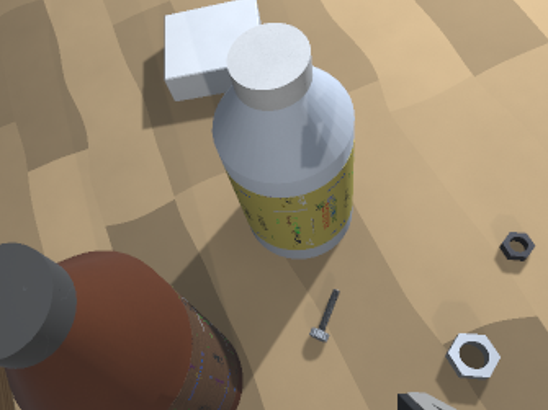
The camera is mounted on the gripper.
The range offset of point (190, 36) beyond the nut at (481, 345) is 79 mm.
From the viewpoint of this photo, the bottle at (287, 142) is 206 mm away.
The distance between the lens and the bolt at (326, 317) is 284 mm.
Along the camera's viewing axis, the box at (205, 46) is 343 mm out.
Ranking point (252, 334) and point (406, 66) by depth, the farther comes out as point (406, 66).
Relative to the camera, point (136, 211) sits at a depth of 329 mm.
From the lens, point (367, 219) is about 310 mm away.
